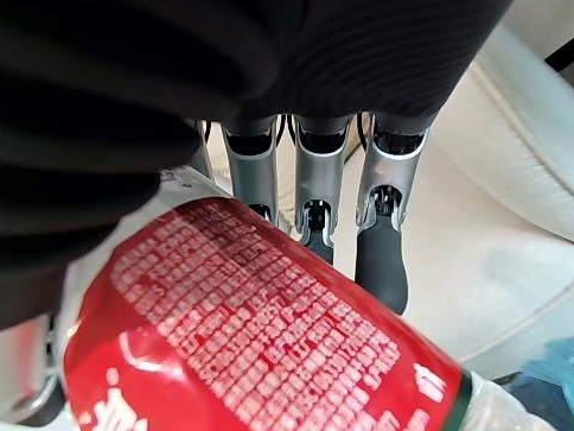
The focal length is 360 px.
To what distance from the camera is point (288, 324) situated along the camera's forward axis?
0.07 metres

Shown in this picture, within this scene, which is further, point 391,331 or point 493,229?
point 493,229

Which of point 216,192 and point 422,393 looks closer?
point 422,393

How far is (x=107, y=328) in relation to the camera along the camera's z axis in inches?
2.77

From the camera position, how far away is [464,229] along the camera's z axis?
386 millimetres

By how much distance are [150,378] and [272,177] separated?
8.4 cm

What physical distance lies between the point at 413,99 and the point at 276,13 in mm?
39

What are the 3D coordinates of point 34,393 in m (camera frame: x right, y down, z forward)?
(-0.052, 0.037, 0.073)

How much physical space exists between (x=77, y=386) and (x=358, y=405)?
0.05 meters

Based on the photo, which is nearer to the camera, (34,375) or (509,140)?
(34,375)

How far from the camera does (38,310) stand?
0.215 ft

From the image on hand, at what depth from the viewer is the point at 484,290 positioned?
0.38 metres

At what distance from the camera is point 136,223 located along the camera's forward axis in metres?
0.08

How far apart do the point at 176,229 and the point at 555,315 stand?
0.47m

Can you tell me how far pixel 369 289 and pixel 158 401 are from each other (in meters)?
0.08

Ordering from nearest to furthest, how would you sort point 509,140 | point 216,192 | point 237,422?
point 237,422 < point 216,192 < point 509,140

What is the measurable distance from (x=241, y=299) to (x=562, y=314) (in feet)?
1.55

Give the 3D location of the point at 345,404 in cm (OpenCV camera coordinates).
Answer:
(1.0, 3.3, 6.1)

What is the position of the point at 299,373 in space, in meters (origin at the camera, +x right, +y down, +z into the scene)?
(0.002, 0.029, 0.063)

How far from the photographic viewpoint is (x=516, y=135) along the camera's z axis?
11.80 inches

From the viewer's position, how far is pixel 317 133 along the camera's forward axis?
11.2cm

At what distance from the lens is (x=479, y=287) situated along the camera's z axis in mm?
379

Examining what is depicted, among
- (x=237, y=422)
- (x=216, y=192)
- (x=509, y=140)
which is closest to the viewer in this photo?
(x=237, y=422)
